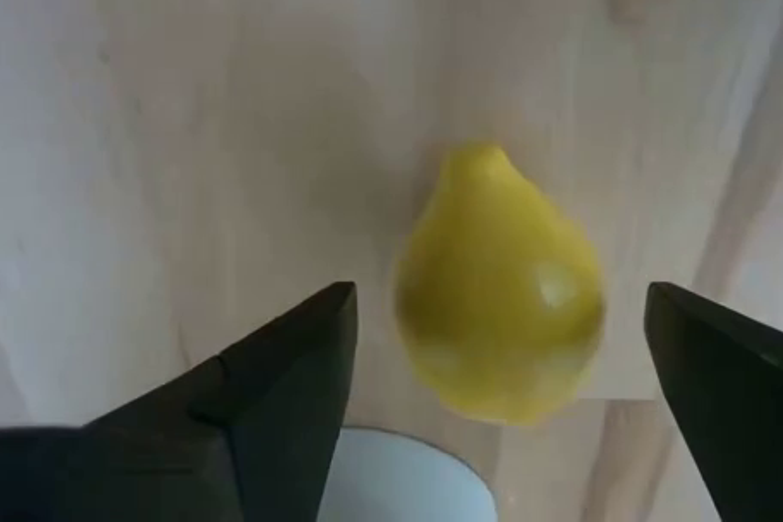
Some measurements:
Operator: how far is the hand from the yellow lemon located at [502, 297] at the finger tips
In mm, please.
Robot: 6 millimetres
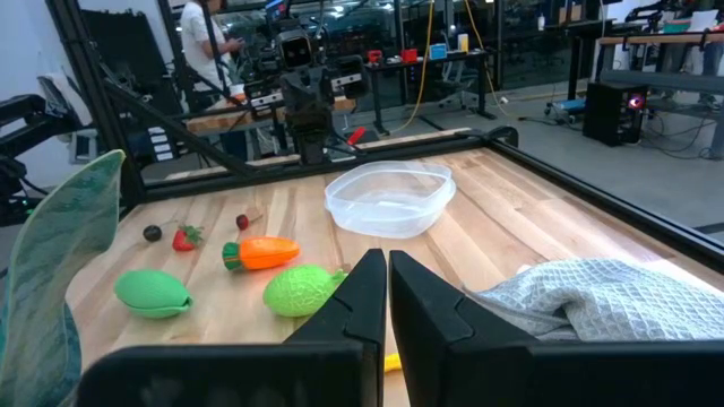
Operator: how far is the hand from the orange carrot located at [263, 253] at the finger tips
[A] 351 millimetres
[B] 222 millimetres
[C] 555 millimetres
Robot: [A]
